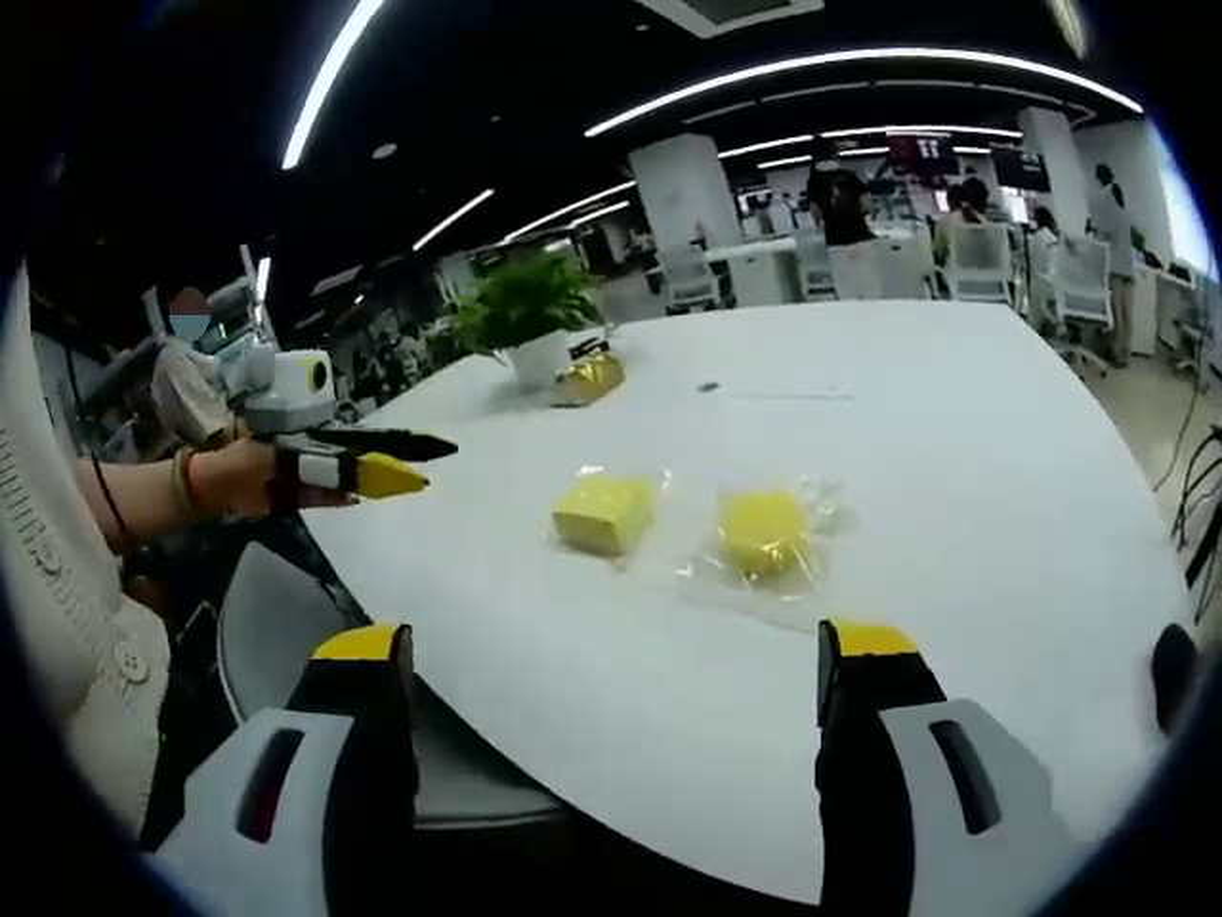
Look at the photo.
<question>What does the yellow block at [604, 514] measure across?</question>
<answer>10.2 cm.</answer>
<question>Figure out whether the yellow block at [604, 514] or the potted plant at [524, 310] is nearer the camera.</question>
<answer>The yellow block.</answer>
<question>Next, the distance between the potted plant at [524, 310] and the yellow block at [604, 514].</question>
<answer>62.4 cm.</answer>
